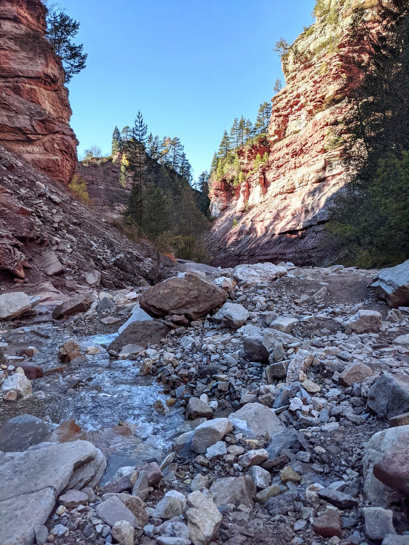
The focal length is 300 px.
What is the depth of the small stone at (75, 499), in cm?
191.8
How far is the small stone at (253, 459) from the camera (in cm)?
234.0
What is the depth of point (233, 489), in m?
1.99
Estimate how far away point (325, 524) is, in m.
1.63
